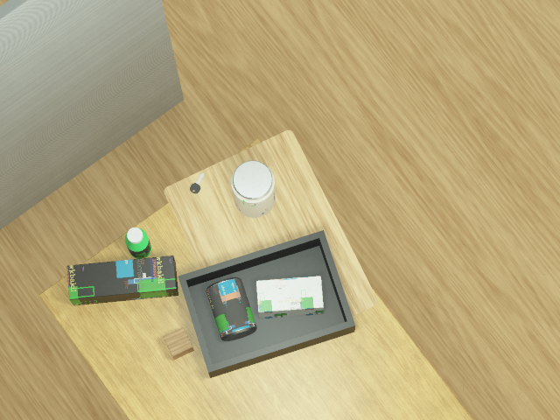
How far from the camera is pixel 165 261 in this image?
12.744ft

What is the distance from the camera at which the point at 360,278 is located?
3940mm

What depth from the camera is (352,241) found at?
4658mm

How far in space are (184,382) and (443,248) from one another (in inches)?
38.47

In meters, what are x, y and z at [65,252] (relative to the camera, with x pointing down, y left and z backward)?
(0.100, 0.507, -4.663)

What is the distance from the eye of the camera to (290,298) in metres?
3.853

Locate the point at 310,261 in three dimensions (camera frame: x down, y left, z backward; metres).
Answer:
(0.102, -0.060, -3.947)

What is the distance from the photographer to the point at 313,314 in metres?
3.916

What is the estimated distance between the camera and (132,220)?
184.16 inches

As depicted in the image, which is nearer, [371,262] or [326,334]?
[326,334]

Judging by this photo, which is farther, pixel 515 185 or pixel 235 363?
pixel 515 185

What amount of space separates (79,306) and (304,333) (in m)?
0.453

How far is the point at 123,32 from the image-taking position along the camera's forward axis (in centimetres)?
406.7

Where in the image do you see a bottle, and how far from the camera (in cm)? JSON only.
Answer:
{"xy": [137, 242], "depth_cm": 384.8}

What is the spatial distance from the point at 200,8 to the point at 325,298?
1.130 meters

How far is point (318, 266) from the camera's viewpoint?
394.4 cm

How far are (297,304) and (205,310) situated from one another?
0.655ft
